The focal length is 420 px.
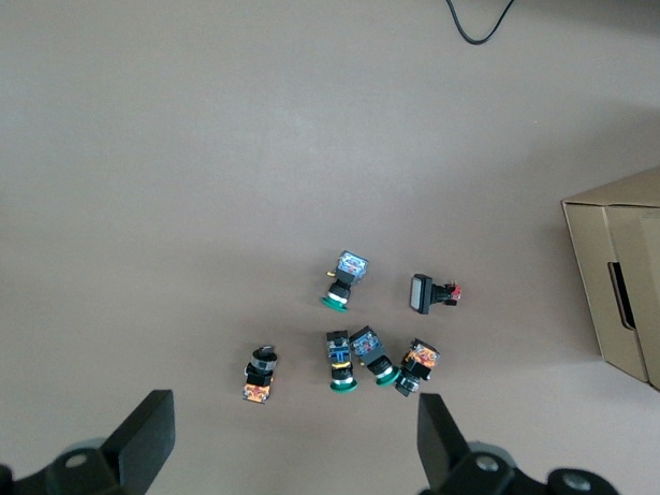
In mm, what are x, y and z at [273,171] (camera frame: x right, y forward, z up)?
(-76, 556, 102)

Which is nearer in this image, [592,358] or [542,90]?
[542,90]

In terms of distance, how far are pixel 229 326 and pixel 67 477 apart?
1.611 ft

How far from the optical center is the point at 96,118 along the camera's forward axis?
0.55 metres

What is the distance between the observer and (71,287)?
571 mm

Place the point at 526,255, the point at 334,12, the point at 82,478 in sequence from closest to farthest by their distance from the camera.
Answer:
the point at 82,478 → the point at 334,12 → the point at 526,255

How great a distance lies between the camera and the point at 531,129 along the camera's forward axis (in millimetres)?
555

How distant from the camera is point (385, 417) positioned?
1.965ft

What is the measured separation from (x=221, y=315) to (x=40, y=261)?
260 mm

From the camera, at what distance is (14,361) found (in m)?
0.58

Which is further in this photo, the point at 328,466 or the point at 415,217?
the point at 328,466

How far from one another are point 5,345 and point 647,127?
3.071 feet

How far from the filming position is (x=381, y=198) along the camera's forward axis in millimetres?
563

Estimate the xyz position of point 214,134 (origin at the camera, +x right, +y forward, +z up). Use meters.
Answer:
(-0.154, 0.550, 0.149)

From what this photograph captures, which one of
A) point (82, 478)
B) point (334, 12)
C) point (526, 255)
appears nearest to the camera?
point (82, 478)

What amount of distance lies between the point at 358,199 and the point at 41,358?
0.50 metres

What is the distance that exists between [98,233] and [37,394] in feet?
0.83

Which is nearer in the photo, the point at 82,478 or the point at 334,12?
the point at 82,478

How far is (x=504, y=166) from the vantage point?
56.1 cm

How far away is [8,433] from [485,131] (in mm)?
797

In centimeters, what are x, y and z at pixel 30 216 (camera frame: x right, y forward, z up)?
(-40.8, 55.9, 4.2)

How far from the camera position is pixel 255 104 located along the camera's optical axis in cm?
54.6

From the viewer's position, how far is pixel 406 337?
58.5cm
